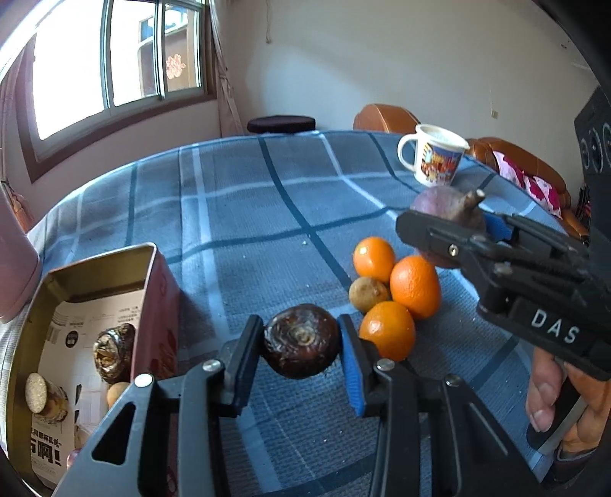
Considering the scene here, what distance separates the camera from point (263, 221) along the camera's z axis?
0.821 feet

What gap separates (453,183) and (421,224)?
1.190 ft

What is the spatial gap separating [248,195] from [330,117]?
2.272 m

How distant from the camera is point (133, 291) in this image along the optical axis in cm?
17.0

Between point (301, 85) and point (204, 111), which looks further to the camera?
point (301, 85)

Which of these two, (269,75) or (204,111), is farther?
(269,75)

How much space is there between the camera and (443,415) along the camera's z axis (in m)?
0.051

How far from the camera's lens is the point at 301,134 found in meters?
0.351

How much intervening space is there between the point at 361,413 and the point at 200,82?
7.811 ft

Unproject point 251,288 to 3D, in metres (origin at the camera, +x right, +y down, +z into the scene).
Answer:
(-0.037, 0.021, 0.179)

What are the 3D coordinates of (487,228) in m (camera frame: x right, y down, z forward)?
(0.124, -0.022, 0.115)

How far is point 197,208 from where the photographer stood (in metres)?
0.255

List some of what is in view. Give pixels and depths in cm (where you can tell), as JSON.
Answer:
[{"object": "small brown fruit", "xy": [369, 294], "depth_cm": 15.3}, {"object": "dark brown water chestnut", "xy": [302, 340]}, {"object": "open pink tin", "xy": [160, 291], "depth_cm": 13.6}]

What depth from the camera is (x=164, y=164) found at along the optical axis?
282 mm

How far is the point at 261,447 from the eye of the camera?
94 millimetres

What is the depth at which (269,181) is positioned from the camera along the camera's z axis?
30.3 centimetres

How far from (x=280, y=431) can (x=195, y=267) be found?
5.94 inches

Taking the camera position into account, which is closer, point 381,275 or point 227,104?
point 381,275
